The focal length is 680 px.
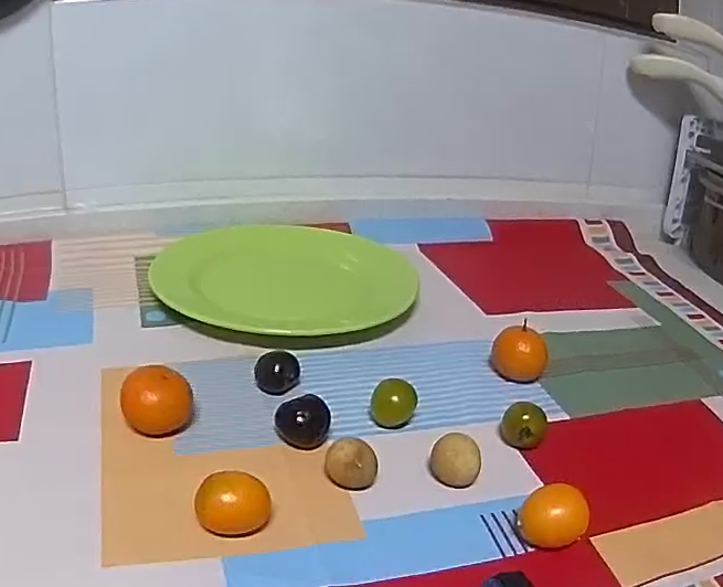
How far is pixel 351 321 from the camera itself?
0.496 metres

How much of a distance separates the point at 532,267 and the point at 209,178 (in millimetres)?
331

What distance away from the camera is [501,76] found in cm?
69.6

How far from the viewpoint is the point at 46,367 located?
42.3cm

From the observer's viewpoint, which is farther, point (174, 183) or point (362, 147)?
point (362, 147)

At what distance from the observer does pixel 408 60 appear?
0.657 meters

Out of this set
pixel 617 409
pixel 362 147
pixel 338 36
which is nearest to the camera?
pixel 617 409

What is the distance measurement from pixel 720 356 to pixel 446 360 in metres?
0.272

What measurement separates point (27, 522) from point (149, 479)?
7.0 cm

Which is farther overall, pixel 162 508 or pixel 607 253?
pixel 607 253

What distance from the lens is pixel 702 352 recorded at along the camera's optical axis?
55.2 centimetres

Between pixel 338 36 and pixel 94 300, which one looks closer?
pixel 94 300

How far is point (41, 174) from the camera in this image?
582 millimetres

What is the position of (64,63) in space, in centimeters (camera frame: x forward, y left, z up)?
(54.9, 25.6, 21.7)

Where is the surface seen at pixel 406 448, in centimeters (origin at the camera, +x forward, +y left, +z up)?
(38.5, -2.8, -8.8)

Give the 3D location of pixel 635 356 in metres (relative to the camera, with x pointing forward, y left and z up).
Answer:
(0.525, -0.228, -0.044)

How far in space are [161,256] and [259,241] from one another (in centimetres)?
10.0

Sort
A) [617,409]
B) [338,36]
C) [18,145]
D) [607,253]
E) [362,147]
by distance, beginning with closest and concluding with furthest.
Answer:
1. [617,409]
2. [18,145]
3. [338,36]
4. [362,147]
5. [607,253]

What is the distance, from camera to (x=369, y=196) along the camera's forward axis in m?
0.694

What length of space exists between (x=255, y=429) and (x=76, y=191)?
34.9 centimetres

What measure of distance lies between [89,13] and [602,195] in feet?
1.980

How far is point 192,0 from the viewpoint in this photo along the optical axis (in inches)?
22.32

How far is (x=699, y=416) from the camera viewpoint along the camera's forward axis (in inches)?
17.88
